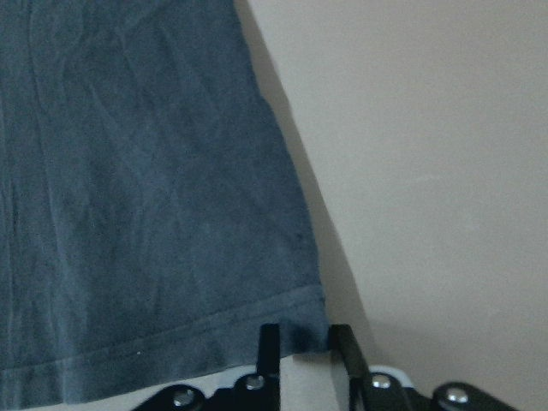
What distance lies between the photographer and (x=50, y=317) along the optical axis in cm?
19.6

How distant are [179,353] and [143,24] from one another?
16.4cm

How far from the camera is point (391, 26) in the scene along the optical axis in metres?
0.16

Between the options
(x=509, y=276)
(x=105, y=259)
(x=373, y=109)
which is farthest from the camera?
(x=105, y=259)

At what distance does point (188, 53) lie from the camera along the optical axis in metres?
0.19

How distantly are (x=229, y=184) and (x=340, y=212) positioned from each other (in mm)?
50

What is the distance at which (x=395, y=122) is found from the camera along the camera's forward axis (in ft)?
0.51

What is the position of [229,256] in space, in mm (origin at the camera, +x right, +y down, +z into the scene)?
(-19, 22, 169)

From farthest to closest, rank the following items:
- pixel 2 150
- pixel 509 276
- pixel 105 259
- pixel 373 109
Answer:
pixel 2 150, pixel 105 259, pixel 373 109, pixel 509 276

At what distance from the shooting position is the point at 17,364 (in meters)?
0.20

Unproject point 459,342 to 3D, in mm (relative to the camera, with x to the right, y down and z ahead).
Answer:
(65, 49, 139)

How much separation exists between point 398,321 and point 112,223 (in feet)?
0.45

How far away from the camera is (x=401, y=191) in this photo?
152mm

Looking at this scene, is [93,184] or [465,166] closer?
[465,166]

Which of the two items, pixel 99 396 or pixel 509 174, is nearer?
pixel 509 174

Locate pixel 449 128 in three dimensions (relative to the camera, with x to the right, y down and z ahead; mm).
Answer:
(66, -29, 149)

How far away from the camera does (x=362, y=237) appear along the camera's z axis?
15.4 centimetres

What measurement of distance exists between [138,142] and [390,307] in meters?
0.14

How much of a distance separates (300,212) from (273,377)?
0.220 feet

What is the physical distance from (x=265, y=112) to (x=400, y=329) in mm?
104

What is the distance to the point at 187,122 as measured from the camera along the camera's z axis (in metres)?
0.19

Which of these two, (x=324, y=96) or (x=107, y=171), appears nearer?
(x=324, y=96)

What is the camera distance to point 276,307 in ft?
0.52
